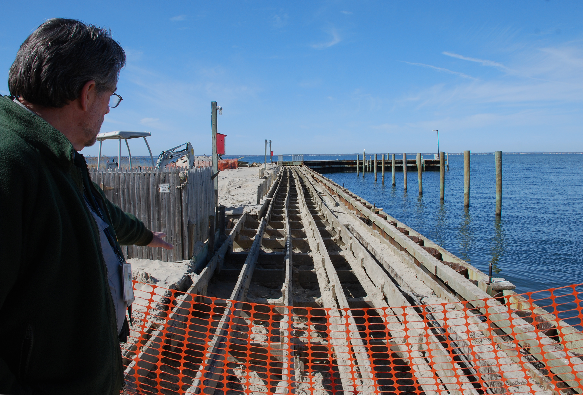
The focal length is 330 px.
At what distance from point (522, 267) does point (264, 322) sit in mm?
10372

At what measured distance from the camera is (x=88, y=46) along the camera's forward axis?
1293 mm

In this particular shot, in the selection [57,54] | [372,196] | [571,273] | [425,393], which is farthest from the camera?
[372,196]

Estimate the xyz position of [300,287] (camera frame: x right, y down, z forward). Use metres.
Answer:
(0.16, 1.56, 5.73)

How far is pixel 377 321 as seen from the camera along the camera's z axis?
432 centimetres

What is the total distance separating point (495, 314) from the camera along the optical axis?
363cm

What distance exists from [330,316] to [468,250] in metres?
12.5

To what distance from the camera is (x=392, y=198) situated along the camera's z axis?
98.9ft

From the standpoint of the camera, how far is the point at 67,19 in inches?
51.2

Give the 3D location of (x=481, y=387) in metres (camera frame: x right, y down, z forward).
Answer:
(1.58, 1.58, 2.77)

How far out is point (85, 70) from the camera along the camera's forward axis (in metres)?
1.28

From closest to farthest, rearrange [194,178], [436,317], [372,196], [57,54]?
[57,54]
[436,317]
[194,178]
[372,196]

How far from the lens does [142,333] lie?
10.4 ft

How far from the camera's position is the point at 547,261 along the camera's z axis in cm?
1146

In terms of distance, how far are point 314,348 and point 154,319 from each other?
1.84 meters

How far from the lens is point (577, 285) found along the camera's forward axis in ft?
7.95

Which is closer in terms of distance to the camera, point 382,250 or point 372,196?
point 382,250

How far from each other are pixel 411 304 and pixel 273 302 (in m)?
1.93

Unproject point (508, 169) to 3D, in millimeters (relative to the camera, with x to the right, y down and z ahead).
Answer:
(45866, -5969, 70312)

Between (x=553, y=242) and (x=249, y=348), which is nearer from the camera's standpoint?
(x=249, y=348)

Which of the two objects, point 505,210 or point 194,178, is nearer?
point 194,178

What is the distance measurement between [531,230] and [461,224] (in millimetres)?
3092

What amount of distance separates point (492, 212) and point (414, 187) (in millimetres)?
19131
